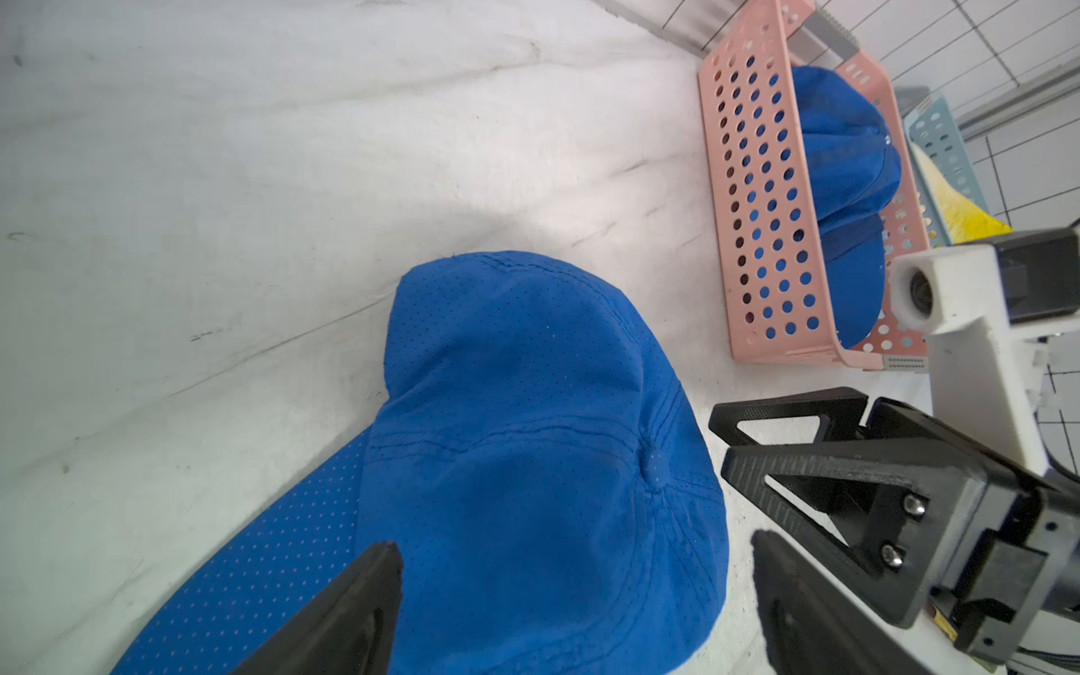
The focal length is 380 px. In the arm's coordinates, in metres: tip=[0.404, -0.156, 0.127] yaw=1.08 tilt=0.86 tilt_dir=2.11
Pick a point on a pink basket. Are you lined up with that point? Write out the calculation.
Pink basket: at (782, 327)
Going straight down, the gripper lands at: (446, 497)
Error right in the image ~ 0.220 m
Error up in the image ~ 0.098 m
Image right, in the arm's axes = (cos(yaw), sin(yaw)) = (cos(1.08), sin(1.08)) = (0.471, 0.882)
Image up, in the arm's axes = (-sin(yaw), cos(yaw)) = (-0.882, 0.471)
Move = error right * image right + error up * image up = 0.220 * (0.471, 0.882) + 0.098 * (-0.882, 0.471) = (0.017, 0.240) m
Goal = tip + move = (0.404, -0.156) + (0.017, 0.240) = (0.421, 0.084) m
Distance to move = sqrt(0.017**2 + 0.240**2) = 0.241 m
Lined up (within 0.02 m)? 0.241 >= 0.02, so no
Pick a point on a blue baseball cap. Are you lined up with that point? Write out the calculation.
Blue baseball cap: at (853, 158)
Going straight down, the gripper lands at: (446, 497)
Error right in the image ~ 0.291 m
Error up in the image ~ 0.234 m
Image right, in the arm's axes = (cos(yaw), sin(yaw)) = (cos(1.08), sin(1.08)) = (0.471, 0.882)
Image up, in the arm's axes = (-sin(yaw), cos(yaw)) = (-0.882, 0.471)
Move = error right * image right + error up * image up = 0.291 * (0.471, 0.882) + 0.234 * (-0.882, 0.471) = (-0.069, 0.367) m
Goal = tip + move = (0.404, -0.156) + (-0.069, 0.367) = (0.335, 0.211) m
Distance to move = sqrt((-0.069)**2 + 0.367**2) = 0.373 m
Lined up (within 0.02 m)? 0.373 >= 0.02, so no
